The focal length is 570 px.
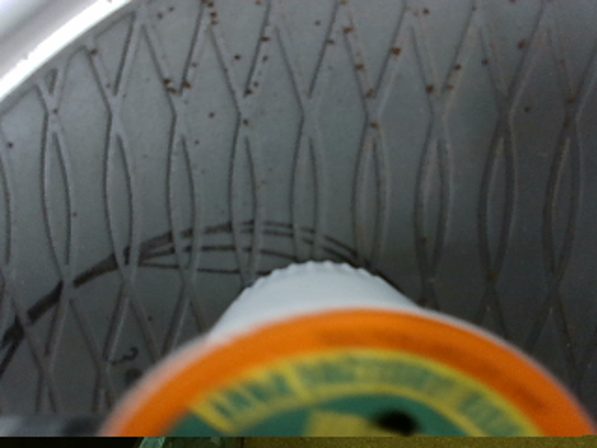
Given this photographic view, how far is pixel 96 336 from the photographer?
97 millimetres

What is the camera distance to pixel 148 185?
9.2cm

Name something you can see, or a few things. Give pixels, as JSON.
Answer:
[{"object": "pod", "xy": [346, 355]}]

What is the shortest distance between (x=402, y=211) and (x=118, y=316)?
0.050 m

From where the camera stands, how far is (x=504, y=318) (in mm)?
92

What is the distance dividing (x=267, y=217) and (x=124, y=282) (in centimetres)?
2.7

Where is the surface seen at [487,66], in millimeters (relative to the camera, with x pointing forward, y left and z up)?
(85, -27, 23)

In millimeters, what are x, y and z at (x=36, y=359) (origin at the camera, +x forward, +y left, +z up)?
(99, 47, -23)

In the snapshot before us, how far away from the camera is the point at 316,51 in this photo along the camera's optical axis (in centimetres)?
8.6

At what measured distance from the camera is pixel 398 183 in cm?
8.9

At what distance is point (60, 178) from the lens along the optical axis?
0.092 metres

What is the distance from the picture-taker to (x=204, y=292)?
9.5 centimetres

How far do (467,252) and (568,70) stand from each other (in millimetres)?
31

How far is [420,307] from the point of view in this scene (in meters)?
0.093

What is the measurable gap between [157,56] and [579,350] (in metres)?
0.081
